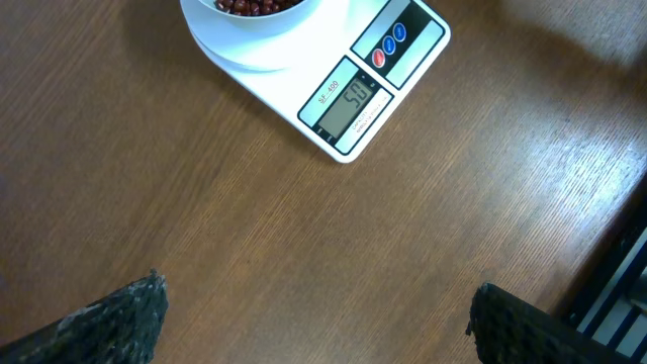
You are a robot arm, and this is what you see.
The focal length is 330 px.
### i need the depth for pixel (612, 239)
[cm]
28.5 cm

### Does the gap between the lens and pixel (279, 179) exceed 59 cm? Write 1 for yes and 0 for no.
0

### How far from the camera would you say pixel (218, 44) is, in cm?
26.7 cm

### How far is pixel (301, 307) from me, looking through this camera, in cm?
29.2 cm

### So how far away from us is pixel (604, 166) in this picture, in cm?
28.8 cm

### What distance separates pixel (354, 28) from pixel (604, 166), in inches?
9.9 in

